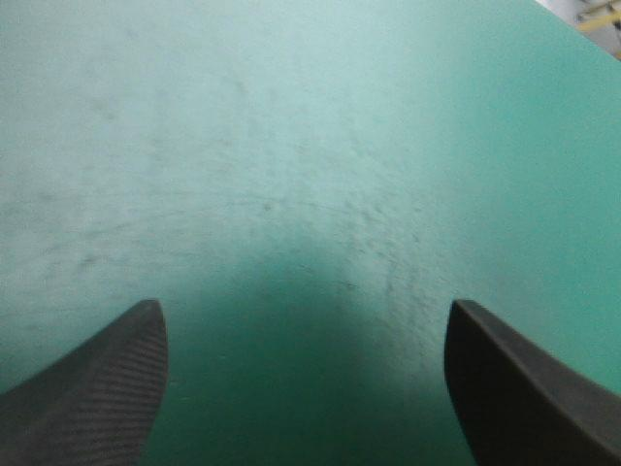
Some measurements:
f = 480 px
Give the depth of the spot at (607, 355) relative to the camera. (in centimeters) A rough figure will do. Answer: Roughly 57 cm from the viewpoint.
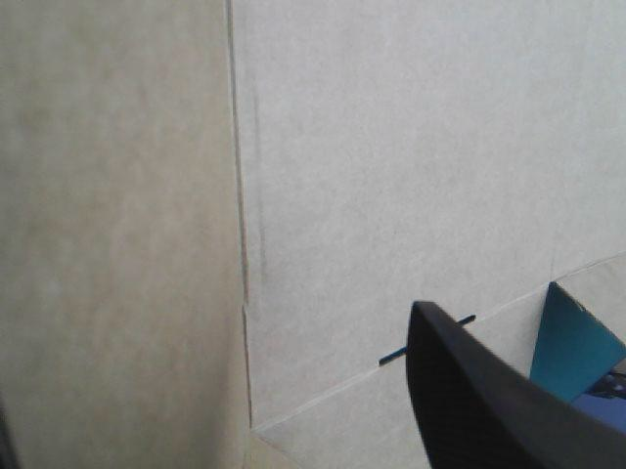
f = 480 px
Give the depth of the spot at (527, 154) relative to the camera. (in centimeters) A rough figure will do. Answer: Roughly 22 cm from the viewpoint.
